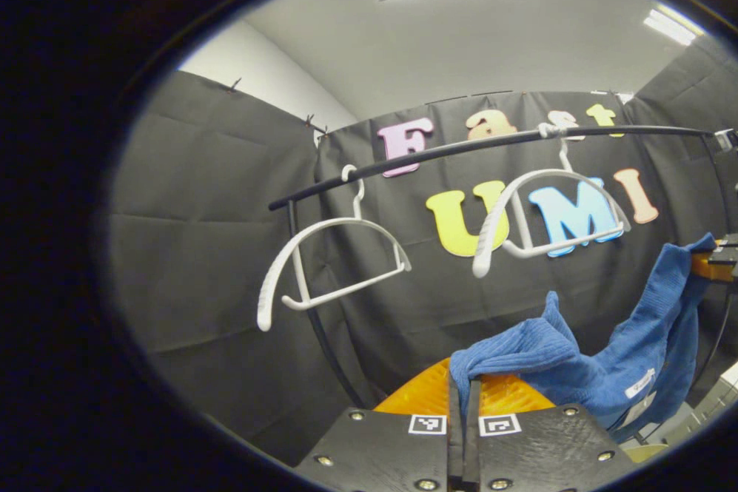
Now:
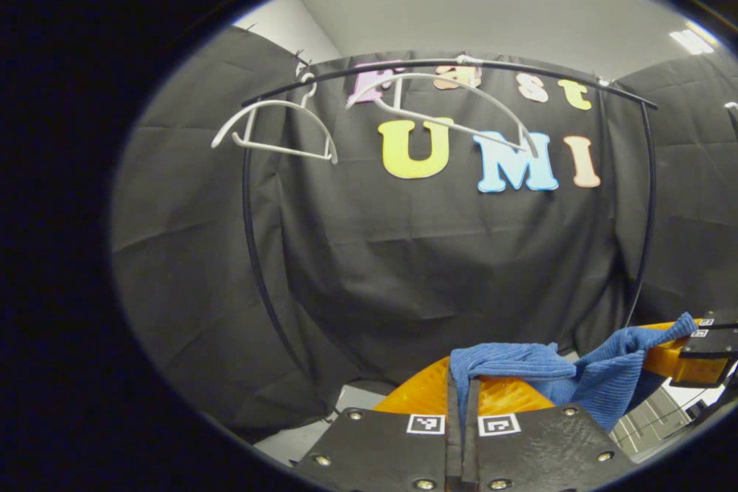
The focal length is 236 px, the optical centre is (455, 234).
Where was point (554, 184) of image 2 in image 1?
[620, 230]
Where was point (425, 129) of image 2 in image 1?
[477, 198]
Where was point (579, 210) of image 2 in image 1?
[645, 249]
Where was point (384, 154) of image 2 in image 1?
[440, 232]
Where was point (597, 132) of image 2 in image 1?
[639, 158]
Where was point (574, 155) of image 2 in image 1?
[628, 191]
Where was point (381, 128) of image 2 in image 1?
[429, 203]
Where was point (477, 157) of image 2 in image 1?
[539, 220]
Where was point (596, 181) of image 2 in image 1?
[654, 213]
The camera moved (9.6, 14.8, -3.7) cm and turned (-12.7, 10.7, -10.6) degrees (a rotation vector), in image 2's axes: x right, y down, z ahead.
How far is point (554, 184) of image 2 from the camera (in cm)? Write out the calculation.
Match in image 1: (620, 230)
Lens distortion: too large to triangulate
Depth ≈ 98.3 cm
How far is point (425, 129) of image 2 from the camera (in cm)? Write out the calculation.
Match in image 1: (477, 198)
Lens distortion: too large to triangulate
Depth ≈ 93.9 cm
